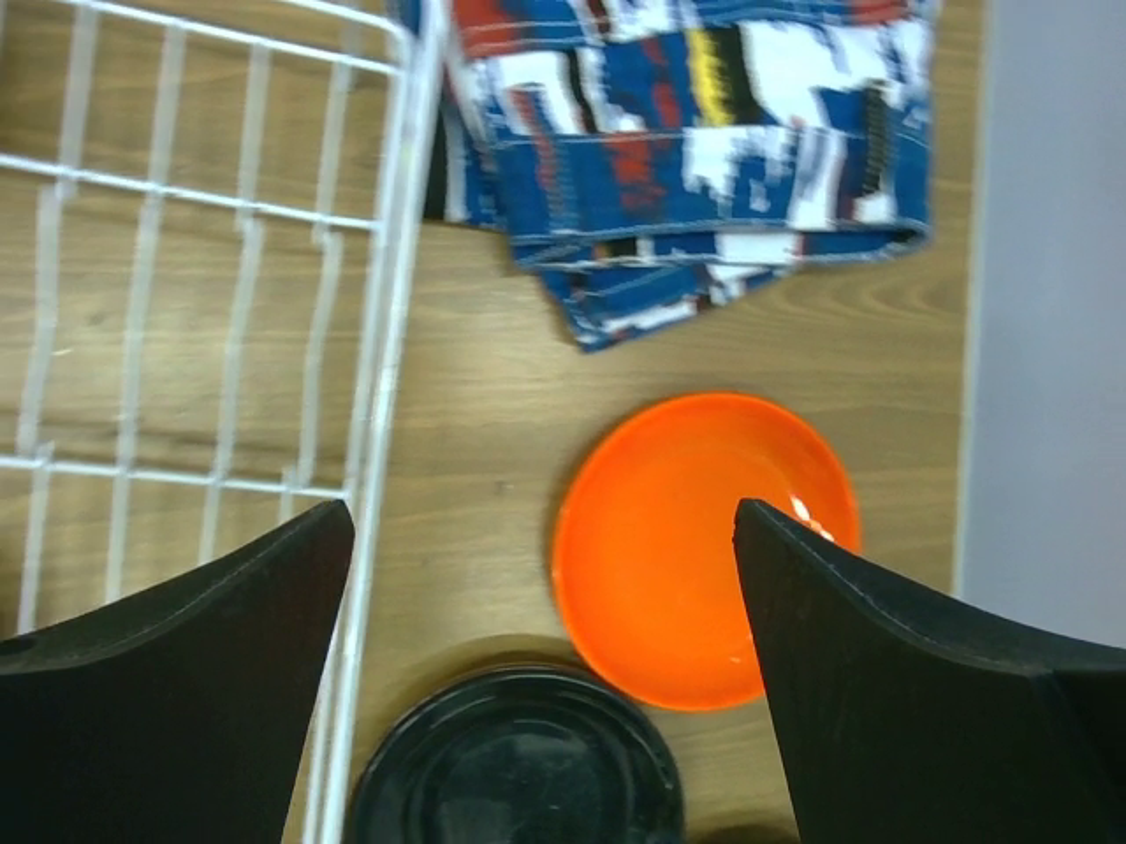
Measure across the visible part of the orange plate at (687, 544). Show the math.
True span: about 14.9 cm
Edge pixels: (604, 677), (786, 409)
Span in pixels = sqrt((786 - 604)^2 + (677 - 409)^2) = 324 px
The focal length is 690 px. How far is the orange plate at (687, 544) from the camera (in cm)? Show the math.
Distance from the camera = focal length * true span / span in pixels = 690 * 14.9 / 324 = 31.7 cm
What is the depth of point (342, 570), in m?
0.142
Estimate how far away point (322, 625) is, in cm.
13.2
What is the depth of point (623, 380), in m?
0.322
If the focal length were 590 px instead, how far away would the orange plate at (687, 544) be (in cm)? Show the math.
Distance from the camera = focal length * true span / span in pixels = 590 * 14.9 / 324 = 27.1 cm
